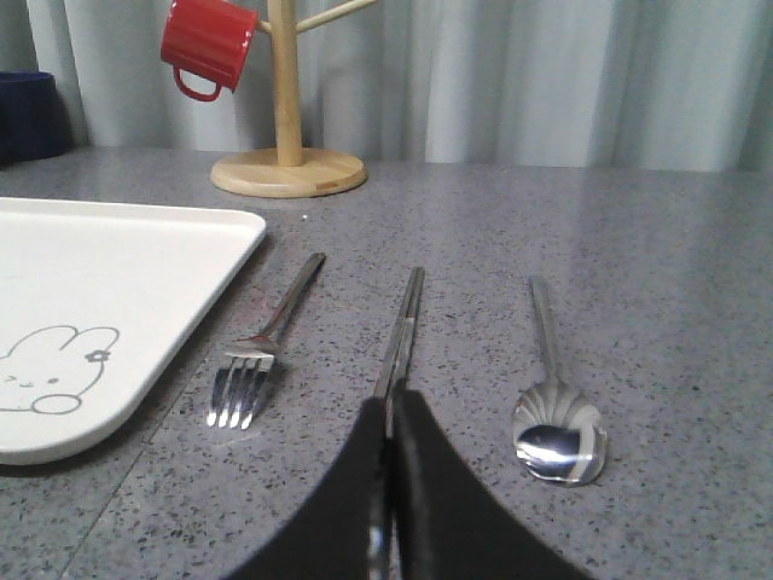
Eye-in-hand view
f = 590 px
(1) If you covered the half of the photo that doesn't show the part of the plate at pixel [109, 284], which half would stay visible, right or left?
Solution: left
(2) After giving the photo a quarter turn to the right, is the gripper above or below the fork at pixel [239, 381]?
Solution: below
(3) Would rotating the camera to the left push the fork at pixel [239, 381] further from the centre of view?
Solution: no
